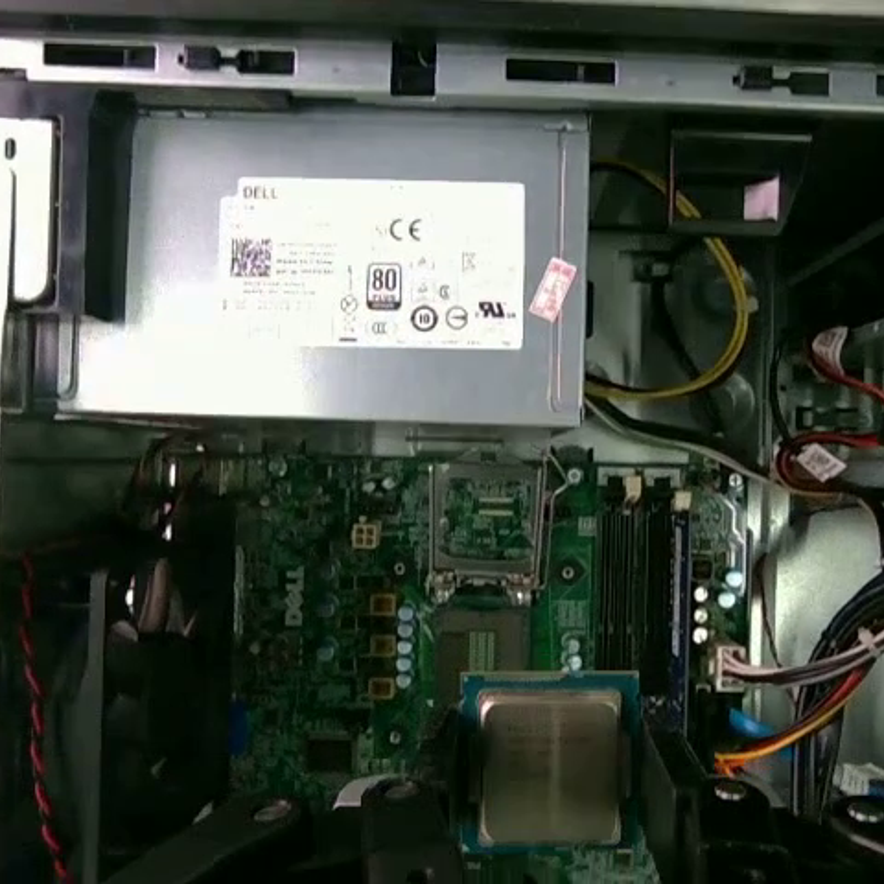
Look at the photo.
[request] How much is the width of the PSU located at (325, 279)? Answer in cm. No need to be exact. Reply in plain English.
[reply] Measured across, the PSU located at (325, 279) comes to 8 cm.
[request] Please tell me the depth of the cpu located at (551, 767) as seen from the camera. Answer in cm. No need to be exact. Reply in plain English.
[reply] From the viewpoint of this photo, the cpu located at (551, 767) is 15 cm away.
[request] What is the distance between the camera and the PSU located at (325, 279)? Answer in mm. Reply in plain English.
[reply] The distance from the camera to the PSU located at (325, 279) is 184 mm.
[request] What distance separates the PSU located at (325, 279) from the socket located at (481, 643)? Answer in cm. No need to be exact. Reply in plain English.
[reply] Between the PSU located at (325, 279) and the socket located at (481, 643), the distance is 19 cm.
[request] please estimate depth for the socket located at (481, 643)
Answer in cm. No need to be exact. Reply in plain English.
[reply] The camera sees the socket located at (481, 643) at a depth of 32 cm.
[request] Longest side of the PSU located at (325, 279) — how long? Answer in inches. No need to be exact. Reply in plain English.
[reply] End to end, the PSU located at (325, 279) spans about 4 in.
